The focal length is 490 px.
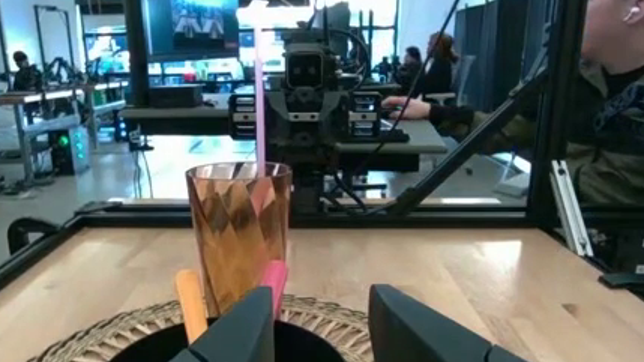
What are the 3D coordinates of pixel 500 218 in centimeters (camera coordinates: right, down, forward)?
(27.7, 6.1, 79.0)

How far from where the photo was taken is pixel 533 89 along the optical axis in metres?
0.740

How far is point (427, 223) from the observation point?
77.9 centimetres

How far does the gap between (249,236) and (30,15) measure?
5907 mm

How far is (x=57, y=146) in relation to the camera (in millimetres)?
4711

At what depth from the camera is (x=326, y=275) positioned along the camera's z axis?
59.1 centimetres

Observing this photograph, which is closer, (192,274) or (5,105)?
(192,274)

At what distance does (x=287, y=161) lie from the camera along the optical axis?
745mm

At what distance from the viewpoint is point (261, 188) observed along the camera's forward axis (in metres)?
0.380

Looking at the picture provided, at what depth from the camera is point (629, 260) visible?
81.0 cm

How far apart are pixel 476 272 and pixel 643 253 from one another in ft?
1.214

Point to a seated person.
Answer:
[599, 170]

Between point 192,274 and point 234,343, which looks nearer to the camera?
point 234,343

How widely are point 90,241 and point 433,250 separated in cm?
49.8

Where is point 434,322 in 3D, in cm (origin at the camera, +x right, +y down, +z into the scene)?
(1.9, 2.5, 8.5)

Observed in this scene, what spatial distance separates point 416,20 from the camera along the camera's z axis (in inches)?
209.71

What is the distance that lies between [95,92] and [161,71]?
4707 millimetres

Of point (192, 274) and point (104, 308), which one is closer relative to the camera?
point (192, 274)
